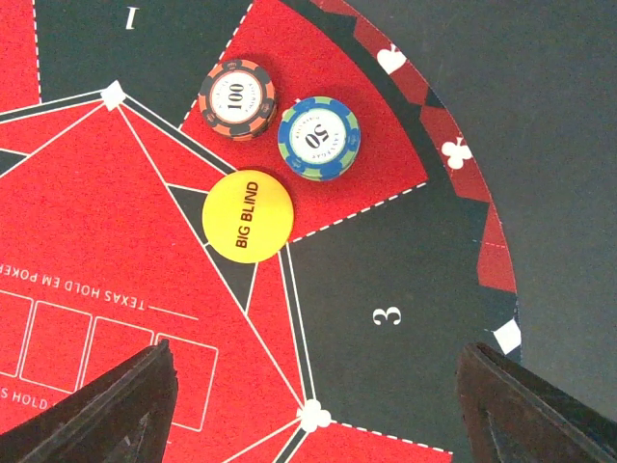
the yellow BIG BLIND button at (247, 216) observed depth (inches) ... 7.7
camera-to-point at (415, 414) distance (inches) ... 7.3
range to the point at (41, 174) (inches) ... 8.4
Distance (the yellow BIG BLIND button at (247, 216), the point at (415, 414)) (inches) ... 5.1
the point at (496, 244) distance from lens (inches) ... 7.3
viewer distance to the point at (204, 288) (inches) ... 7.9
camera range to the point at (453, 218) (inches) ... 7.4
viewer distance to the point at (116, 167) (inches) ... 8.2
